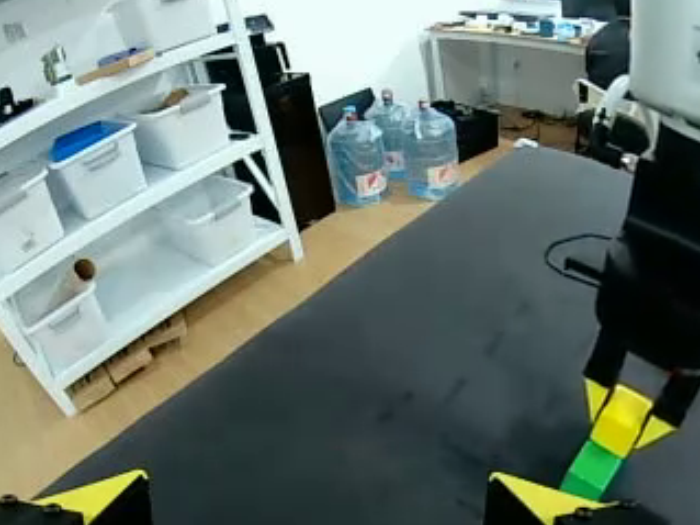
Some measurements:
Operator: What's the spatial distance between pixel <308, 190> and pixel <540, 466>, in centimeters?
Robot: roughly 183.5 centimeters
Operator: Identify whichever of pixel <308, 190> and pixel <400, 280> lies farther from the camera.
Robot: pixel <308, 190>
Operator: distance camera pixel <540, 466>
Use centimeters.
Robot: roughly 32.4 centimeters
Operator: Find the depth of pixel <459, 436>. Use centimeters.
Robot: roughly 36.3 centimeters
